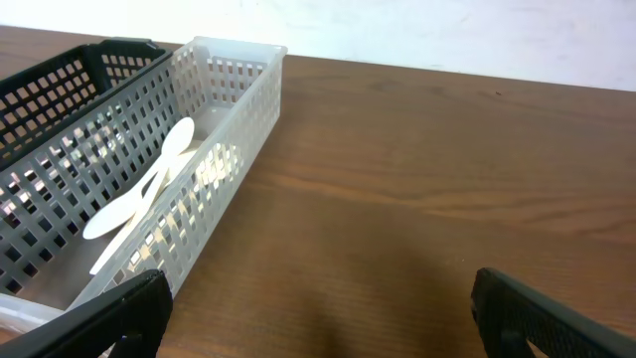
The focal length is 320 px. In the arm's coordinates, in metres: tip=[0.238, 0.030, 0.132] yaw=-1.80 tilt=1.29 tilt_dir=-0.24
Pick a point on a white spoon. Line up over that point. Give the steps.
White spoon: pixel (115, 213)
Going straight down, the gripper lands: below the image
Offset right in the image ≈ -0.176 m
Offset up in the image ≈ 0.145 m
Image right, in the arm's axes = (cos(yaw), sin(yaw)) = (cos(-1.80), sin(-1.80)) = (-0.227, -0.974)
Image up, in the arm's axes = (-sin(yaw), cos(yaw)) = (0.974, -0.227)
Move = offset right * image right + offset up * image up = -0.176 * (-0.227, -0.974) + 0.145 * (0.974, -0.227) = (0.181, 0.139) m
Target = tip + move = (0.238, 0.030) + (0.181, 0.139) = (0.419, 0.169) m
Length of the move = sqrt(0.181^2 + 0.139^2) = 0.228 m
Lined up already (within 0.02 m)? 0.228 >= 0.02, so no
